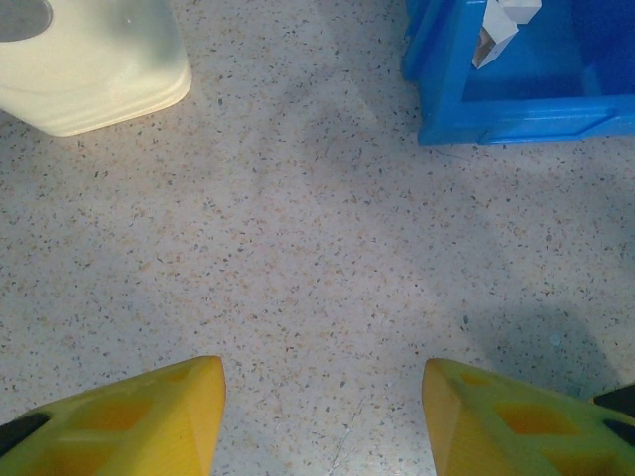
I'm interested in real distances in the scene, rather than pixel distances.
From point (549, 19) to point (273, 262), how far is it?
281 millimetres

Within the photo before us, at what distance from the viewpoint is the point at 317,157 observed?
0.278m

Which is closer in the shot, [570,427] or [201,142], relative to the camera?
[570,427]

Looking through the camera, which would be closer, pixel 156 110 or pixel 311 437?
pixel 311 437

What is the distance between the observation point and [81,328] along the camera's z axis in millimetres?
256

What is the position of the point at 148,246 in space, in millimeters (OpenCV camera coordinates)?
(-116, 6, 265)

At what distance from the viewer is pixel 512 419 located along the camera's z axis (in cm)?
6.9

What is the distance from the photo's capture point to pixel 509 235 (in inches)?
10.80

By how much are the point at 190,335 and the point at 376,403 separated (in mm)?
132

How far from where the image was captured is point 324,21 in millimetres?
293

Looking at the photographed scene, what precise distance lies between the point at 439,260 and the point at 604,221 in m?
0.127

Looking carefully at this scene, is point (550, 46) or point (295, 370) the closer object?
point (295, 370)

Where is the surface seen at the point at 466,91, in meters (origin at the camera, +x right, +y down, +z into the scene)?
(0.111, -0.108, 0.284)

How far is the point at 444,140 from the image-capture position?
24.7cm

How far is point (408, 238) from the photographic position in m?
0.272

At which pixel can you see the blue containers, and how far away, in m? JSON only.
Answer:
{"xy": [517, 124], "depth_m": 0.233}

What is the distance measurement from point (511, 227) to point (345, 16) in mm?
201

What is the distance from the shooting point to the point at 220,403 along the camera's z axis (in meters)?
0.092
